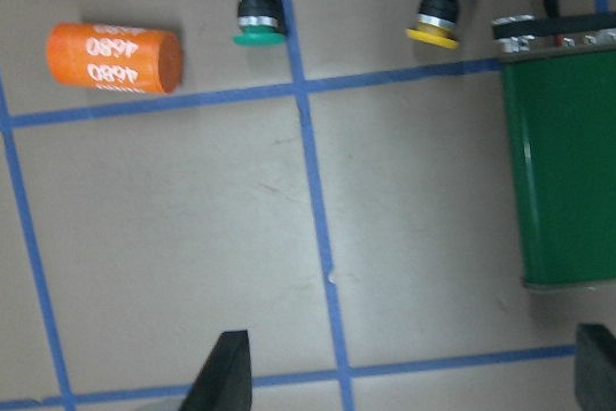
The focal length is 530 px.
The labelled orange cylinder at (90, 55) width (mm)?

approx. 45 mm

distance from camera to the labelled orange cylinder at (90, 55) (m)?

approx. 0.373 m

